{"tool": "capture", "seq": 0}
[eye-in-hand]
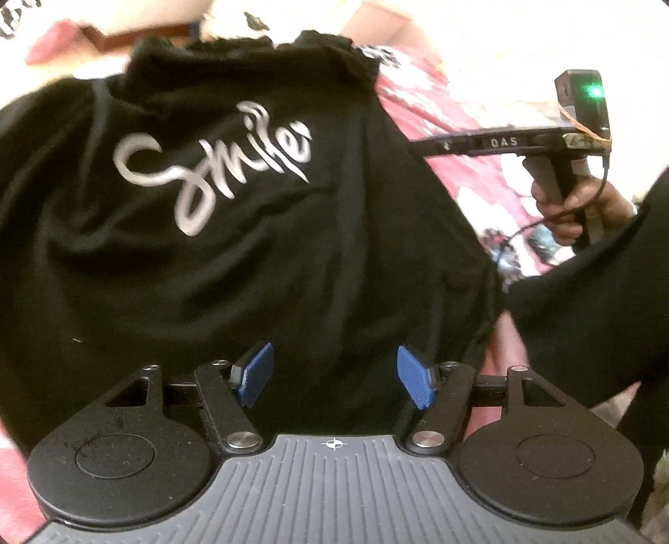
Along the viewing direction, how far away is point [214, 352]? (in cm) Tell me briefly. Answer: Point [214, 352] sits about 14.4 centimeters away.
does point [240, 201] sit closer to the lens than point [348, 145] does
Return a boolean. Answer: True
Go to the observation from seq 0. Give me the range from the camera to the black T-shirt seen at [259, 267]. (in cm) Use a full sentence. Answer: The camera is 17.7 centimeters from the black T-shirt seen at [259, 267].
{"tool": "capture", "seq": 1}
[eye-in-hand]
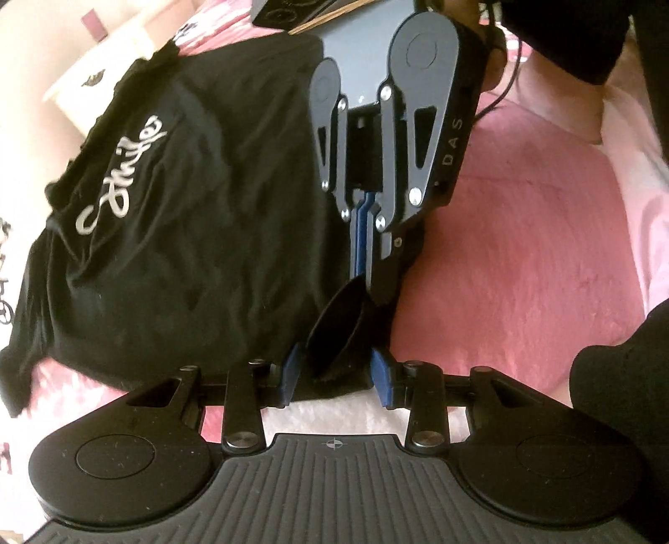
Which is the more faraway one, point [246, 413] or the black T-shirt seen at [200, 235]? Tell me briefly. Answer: I'd go with the black T-shirt seen at [200, 235].
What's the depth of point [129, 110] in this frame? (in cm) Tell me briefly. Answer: Around 31.9 centimeters.
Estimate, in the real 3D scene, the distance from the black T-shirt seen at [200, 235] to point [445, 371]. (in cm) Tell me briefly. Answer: 19.6 centimeters or so.
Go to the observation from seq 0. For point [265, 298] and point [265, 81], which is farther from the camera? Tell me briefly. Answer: It would be point [265, 81].
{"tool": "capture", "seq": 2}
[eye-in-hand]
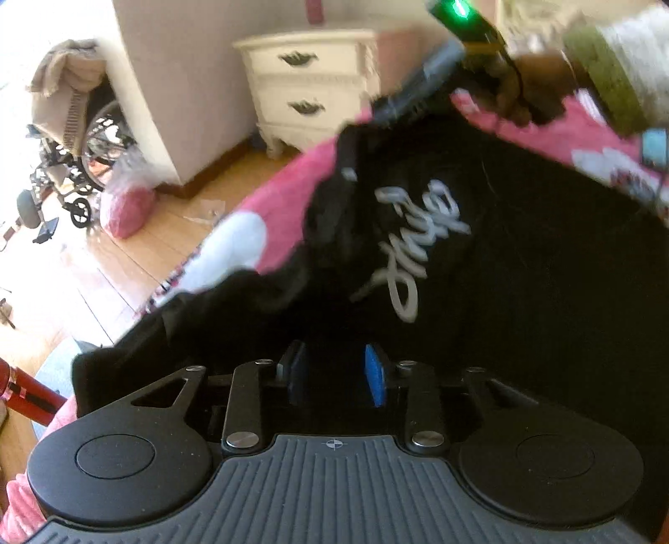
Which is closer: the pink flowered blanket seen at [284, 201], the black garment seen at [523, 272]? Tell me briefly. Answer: The black garment.
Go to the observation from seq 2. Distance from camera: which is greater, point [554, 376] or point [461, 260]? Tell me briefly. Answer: Point [461, 260].
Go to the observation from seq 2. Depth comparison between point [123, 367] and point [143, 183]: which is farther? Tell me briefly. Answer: That would be point [143, 183].
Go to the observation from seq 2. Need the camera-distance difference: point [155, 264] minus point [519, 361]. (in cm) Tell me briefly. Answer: It's 78.1 centimeters farther away.
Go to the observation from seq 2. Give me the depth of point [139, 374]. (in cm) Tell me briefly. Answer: I'd estimate 18.6 centimeters.
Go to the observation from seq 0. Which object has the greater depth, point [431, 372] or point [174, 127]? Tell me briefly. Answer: point [174, 127]
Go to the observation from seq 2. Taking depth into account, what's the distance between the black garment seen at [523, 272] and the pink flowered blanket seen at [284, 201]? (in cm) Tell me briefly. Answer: 23.2 centimeters or so.
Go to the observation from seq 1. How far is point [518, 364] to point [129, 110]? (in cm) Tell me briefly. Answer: The distance is about 51.3 centimeters.
